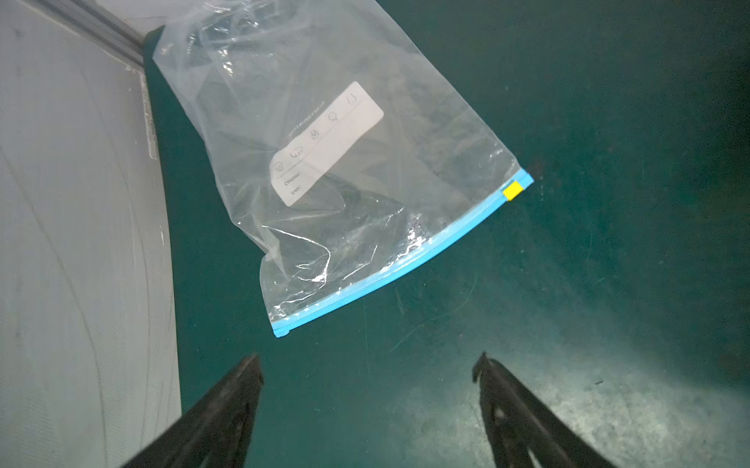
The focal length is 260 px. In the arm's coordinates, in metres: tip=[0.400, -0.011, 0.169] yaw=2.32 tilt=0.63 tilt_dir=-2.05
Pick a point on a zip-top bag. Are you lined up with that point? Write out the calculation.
Zip-top bag: pixel (405, 170)
Spot straight below the gripper: (413, 305)
Gap right in the image ≈ -0.004 m
Gap up in the image ≈ 0.121 m
Image right, in the arm's axes = (cos(yaw), sin(yaw)) = (cos(2.32), sin(2.32)) = (-0.681, 0.732)
Image up, in the arm's axes = (-sin(yaw), cos(yaw)) = (-0.732, -0.681)
Move = gap right × image right + gap up × image up = -0.004 × (-0.681, 0.732) + 0.121 × (-0.732, -0.681) = (-0.086, -0.085) m
New position = tip + move = (0.400, -0.011) + (-0.086, -0.085) = (0.314, -0.096) m
Distance to move = √((-0.086)² + (-0.085)²) = 0.121 m
Lined up (within 0.02 m)? 0.121 ≥ 0.02, so no
